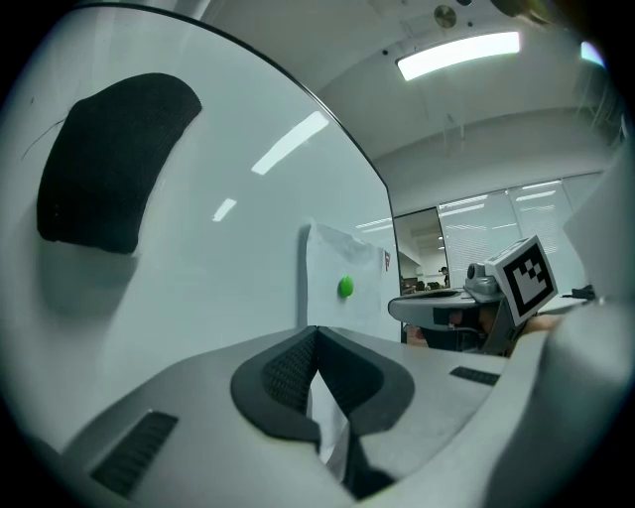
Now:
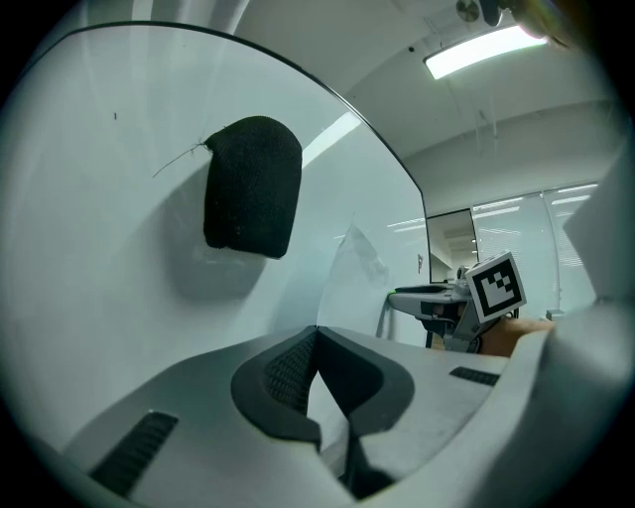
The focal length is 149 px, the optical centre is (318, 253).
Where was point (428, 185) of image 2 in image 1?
[395, 185]
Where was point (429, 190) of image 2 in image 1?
[396, 191]
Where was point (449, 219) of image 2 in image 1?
[416, 218]
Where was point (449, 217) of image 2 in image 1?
[416, 216]
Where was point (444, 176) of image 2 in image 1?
[412, 177]
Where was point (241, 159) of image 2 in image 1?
moved
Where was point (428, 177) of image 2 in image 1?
[395, 178]
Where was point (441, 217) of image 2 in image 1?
[408, 216]
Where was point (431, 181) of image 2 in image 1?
[398, 181]
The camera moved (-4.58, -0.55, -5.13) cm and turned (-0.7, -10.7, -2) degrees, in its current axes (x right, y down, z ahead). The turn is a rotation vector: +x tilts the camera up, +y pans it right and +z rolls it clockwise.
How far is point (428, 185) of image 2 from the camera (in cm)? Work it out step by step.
Same point in image 1: (395, 185)
Lens distortion: too large to triangulate
Depth ≈ 208.9 cm
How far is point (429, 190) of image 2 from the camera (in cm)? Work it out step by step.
Same point in image 1: (396, 191)
Lens distortion: too large to triangulate
Depth ≈ 209.1 cm
